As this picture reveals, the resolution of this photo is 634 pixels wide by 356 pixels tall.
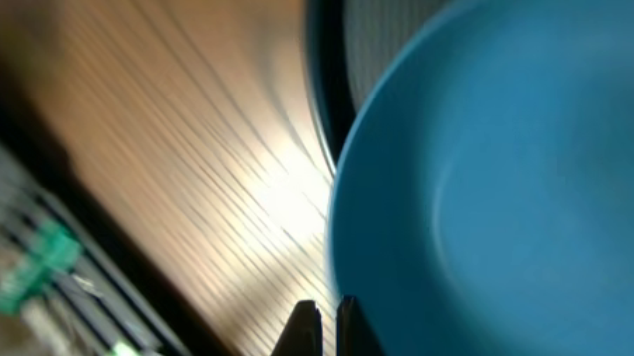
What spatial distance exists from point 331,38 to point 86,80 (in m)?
0.169

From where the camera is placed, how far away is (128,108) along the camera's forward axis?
0.947 feet

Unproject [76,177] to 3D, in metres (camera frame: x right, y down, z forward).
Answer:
(-0.163, -0.001, 0.312)

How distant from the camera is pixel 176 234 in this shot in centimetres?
29.2

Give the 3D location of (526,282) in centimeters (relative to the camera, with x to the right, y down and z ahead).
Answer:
(8.6, 4.3, 18.3)

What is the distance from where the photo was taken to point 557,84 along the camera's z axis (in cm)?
17.4

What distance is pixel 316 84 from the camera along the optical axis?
0.240 meters

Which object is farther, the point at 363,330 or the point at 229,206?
the point at 229,206

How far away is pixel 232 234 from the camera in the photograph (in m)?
0.277

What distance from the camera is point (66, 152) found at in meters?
0.311

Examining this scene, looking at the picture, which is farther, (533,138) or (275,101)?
(275,101)

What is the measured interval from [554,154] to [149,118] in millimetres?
227

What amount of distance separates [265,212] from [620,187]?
0.177m

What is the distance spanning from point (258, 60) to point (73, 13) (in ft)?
0.442

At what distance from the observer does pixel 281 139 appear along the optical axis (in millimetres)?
257

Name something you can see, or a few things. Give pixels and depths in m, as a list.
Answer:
- blue plate (558, 185): 0.181 m

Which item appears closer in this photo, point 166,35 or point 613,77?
point 613,77

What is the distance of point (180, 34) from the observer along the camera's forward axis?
0.268 metres
